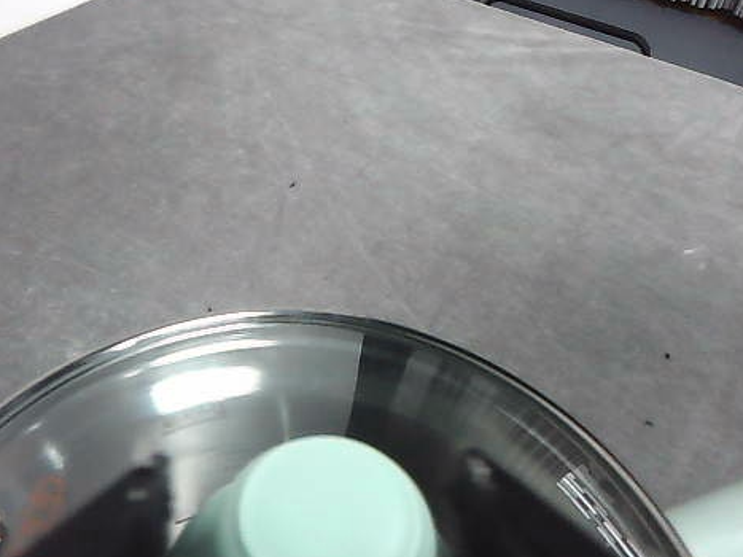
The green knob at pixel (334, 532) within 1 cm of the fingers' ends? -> no
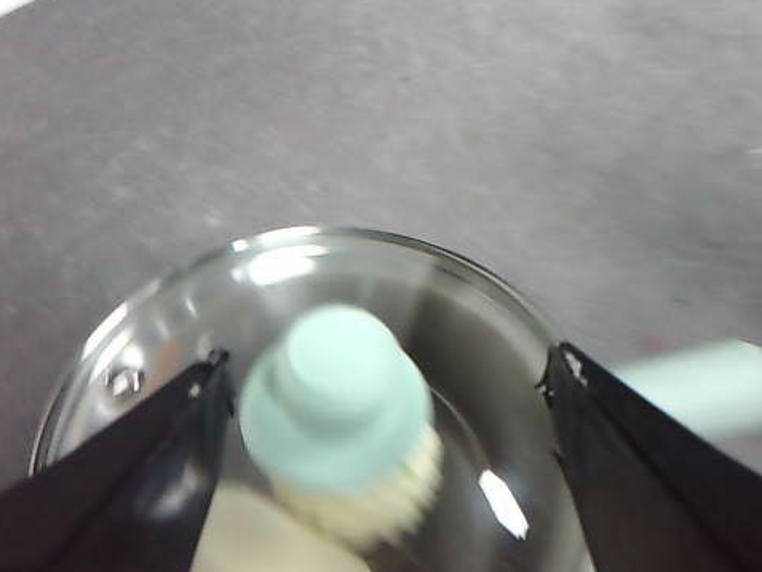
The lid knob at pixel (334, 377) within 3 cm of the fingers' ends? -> no
